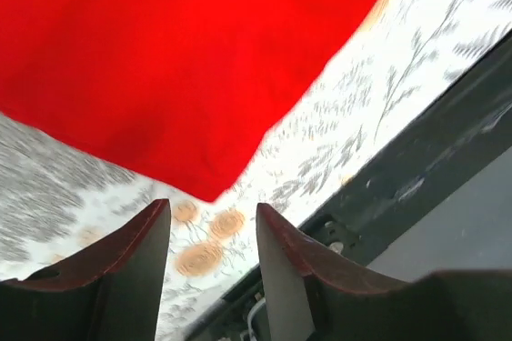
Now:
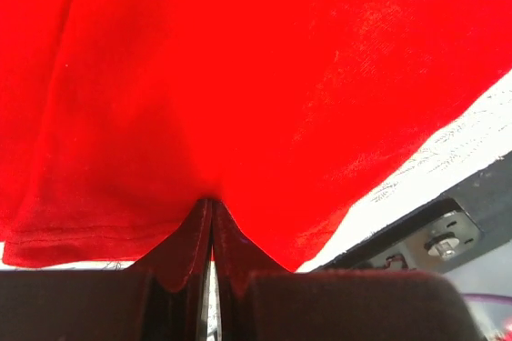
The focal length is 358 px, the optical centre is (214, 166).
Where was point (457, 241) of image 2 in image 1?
[342, 245]
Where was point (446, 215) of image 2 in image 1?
[325, 224]
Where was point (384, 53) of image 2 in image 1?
[248, 132]
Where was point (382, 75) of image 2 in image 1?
[250, 142]
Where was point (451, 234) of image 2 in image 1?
[337, 239]
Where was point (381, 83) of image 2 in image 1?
[250, 146]
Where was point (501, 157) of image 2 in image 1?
[345, 184]
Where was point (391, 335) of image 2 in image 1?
on the gripper
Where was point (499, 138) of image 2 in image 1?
[337, 172]
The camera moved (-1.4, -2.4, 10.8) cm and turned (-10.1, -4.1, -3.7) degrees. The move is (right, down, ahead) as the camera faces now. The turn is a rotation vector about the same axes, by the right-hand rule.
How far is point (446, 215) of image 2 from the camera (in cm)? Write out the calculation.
Same point in image 1: (325, 224)
Lens distortion: small
With the camera's turn undone = (325, 224) rotated by (10.1, 4.1, 3.7) degrees = (350, 169)
Parallax in x = 350 - 446 = -96 px
Pixels from centre = 350 - 214 = 136 px
Depth = (focal length * move right - pixels from centre * move ahead) / parallax = (358 * (-1.4) - 136 * 10.8) / (-96) = (-501.2 - 1468.8) / (-96) = -1970 / (-96) = 20.5 cm
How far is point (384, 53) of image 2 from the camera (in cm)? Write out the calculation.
Same point in image 1: (248, 132)
Lens distortion: small
With the camera's turn undone = (248, 132) rotated by (10.1, 4.1, 3.7) degrees = (280, 69)
Parallax in x = 280 - 384 = -104 px
Pixels from centre = 280 - 214 = 66 px
Depth = (focal length * move right - pixels from centre * move ahead) / parallax = (358 * (-1.4) - 66 * 10.8) / (-104) = (-501.2 - 712.8) / (-104) = -1214 / (-104) = 11.7 cm
